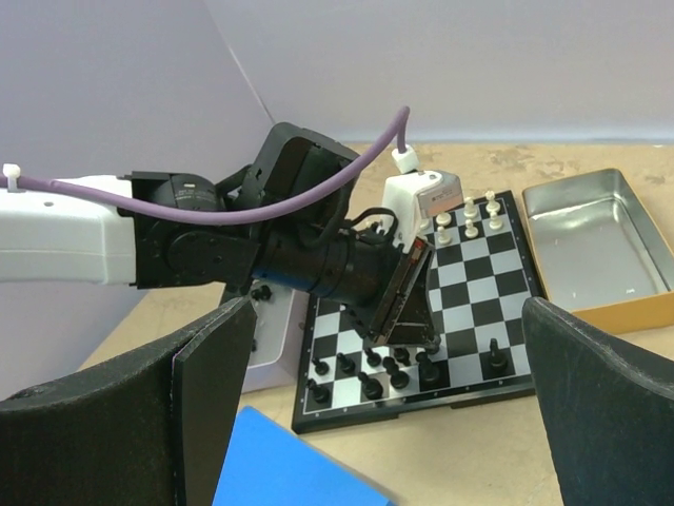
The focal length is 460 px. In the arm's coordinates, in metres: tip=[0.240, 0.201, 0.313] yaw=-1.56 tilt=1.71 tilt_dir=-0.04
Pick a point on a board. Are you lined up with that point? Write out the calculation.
Board: at (483, 278)
Going straight down, the gripper lands: below the image
Gap right in the image: about 0.014 m
Gap up in the image: about 0.266 m
Image right, in the arm's axes = (cos(yaw), sin(yaw)) = (cos(-1.56), sin(-1.56)) = (0.011, -1.000)
Image up, in the arm's axes = (-sin(yaw), cos(yaw)) = (1.000, 0.011)
Move = gap right * image right + gap up * image up = 0.014 * (0.011, -1.000) + 0.266 * (1.000, 0.011) = (0.266, -0.011) m
Target = tip + move = (0.240, 0.201) + (0.266, -0.011) = (0.506, 0.190) m
Length of the move = sqrt(0.266^2 + (-0.011)^2) = 0.266 m
Lined up (within 0.02 m)? 0.266 >= 0.02, so no
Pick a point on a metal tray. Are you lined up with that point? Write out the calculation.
Metal tray: at (601, 252)
Going straight down, the gripper lands: below the image
Gap right in the image: about 0.145 m
Gap up in the image: about 0.276 m
Image right, in the arm's axes = (cos(yaw), sin(yaw)) = (cos(-1.56), sin(-1.56)) = (0.011, -1.000)
Image up, in the arm's axes = (-sin(yaw), cos(yaw)) = (1.000, 0.011)
Move = gap right * image right + gap up * image up = 0.145 * (0.011, -1.000) + 0.276 * (1.000, 0.011) = (0.278, -0.142) m
Target = tip + move = (0.240, 0.201) + (0.278, -0.142) = (0.518, 0.059) m
Length of the move = sqrt(0.278^2 + (-0.142)^2) = 0.312 m
Lined up (within 0.02 m)? 0.312 >= 0.02, so no
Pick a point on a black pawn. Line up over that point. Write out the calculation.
Black pawn: at (400, 378)
Going straight down, the gripper lands: below the image
Gap right in the image: about -0.087 m
Gap up in the image: about 0.157 m
Image right, in the arm's axes = (cos(yaw), sin(yaw)) = (cos(-1.56), sin(-1.56)) = (0.011, -1.000)
Image up, in the arm's axes = (-sin(yaw), cos(yaw)) = (1.000, 0.011)
Move = gap right * image right + gap up * image up = -0.087 * (0.011, -1.000) + 0.157 * (1.000, 0.011) = (0.156, 0.089) m
Target = tip + move = (0.240, 0.201) + (0.156, 0.089) = (0.396, 0.290) m
Length of the move = sqrt(0.156^2 + 0.089^2) = 0.180 m
Already lined up (within 0.02 m)? 0.180 >= 0.02, so no
